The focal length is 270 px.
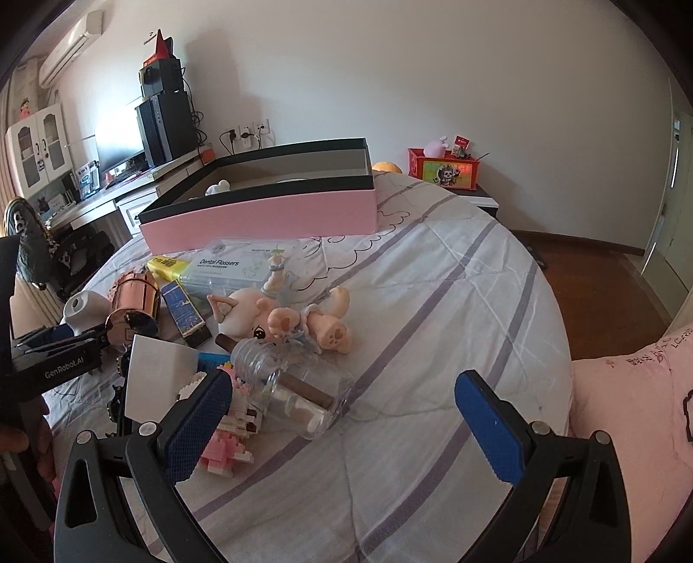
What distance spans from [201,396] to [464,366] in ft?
0.427

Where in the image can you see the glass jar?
(294, 389)

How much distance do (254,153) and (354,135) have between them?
3.355 feet

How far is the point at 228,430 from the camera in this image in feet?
0.334

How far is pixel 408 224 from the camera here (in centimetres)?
25.8

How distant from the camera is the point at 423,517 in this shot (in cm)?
8.0

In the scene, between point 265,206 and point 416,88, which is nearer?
point 265,206

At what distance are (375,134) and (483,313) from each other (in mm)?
1355

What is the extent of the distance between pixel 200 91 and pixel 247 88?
0.291 m

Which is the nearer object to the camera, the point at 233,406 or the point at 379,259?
the point at 233,406

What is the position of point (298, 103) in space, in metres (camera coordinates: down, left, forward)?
(-0.994, 0.223, 1.102)

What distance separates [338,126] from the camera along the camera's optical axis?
1186 mm

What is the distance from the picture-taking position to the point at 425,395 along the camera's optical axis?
0.414 feet

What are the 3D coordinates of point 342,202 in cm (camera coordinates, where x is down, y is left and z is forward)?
(-8.6, -0.1, 23.4)

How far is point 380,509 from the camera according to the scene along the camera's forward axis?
8.6cm

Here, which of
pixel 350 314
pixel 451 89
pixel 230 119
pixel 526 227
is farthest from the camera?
pixel 526 227

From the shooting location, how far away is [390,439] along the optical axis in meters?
0.111

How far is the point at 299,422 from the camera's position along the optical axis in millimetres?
107
